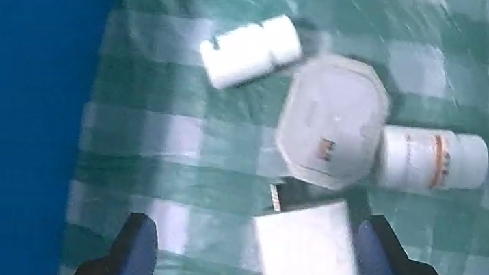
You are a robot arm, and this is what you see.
> Should the camera pan left to bring the box at [27, 113] to the centre of the shot?
yes
> In pixel coordinates with the origin at the top-left and y increasing downward, which has the smaller y value: the small white bottle at [249, 50] or the white square block at [307, 261]?
the small white bottle
> With the gripper at the image centre, which of its sides is more likely to bump the octagonal white container at [335, 120], left or right?
right
> As a diptych made by cutting this image in two, which panel shows the part of the octagonal white container at [335, 120], right or left?
right
